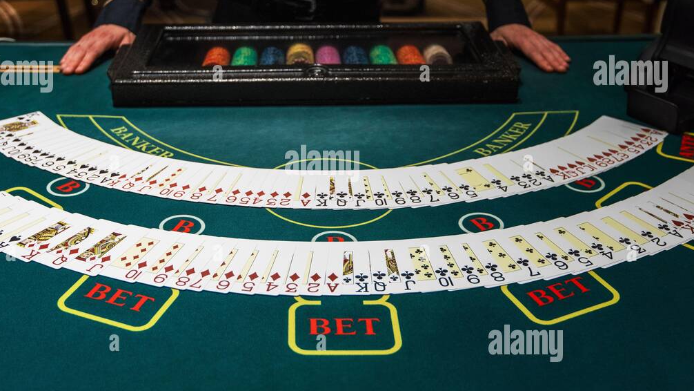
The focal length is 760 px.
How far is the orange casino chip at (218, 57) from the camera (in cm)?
184.8
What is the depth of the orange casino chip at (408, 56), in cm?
182.4
